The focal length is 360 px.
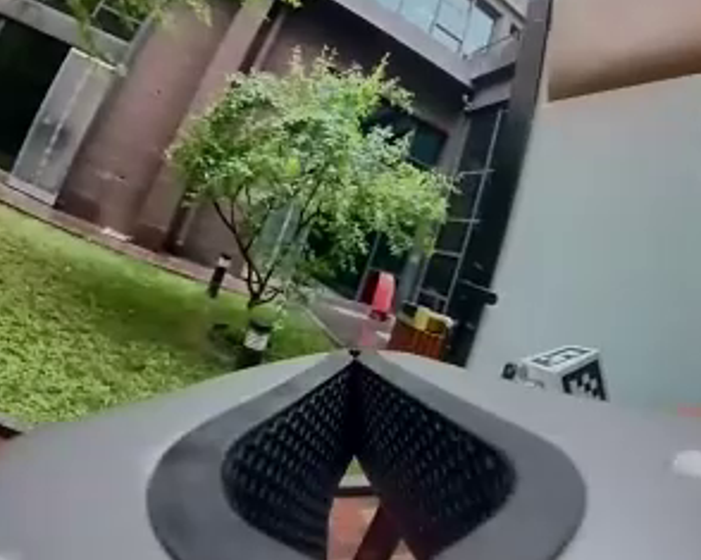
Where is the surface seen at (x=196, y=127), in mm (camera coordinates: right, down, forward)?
(-1378, -1296, 2824)

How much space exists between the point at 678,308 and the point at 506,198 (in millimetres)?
407

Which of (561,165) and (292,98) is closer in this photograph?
(561,165)

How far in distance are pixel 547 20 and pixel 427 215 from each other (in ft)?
8.137

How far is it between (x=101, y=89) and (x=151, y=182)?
6.250ft

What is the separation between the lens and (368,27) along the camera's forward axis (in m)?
6.074

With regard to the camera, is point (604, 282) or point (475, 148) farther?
point (475, 148)

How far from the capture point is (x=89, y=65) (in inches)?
183.63

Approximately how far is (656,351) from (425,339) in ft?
9.482

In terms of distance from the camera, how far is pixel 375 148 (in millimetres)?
2658

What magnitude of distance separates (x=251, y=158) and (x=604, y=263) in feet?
8.380

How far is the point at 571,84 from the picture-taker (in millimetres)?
630

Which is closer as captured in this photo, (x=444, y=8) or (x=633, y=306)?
(x=633, y=306)

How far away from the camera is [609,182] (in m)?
0.560

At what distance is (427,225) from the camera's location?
3.218 meters

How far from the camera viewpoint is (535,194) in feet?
2.258

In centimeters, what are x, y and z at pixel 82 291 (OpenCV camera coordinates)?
(-223.5, 20.5, 268.1)

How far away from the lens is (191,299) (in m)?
3.957

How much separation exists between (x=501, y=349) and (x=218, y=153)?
2703 millimetres

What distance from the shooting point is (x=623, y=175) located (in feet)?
1.766

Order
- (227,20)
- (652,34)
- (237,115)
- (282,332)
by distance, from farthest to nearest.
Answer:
(227,20) → (282,332) → (237,115) → (652,34)

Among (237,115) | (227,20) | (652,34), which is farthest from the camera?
(227,20)

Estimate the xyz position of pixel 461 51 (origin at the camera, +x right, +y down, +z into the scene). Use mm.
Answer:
(2546, -5003, 6738)
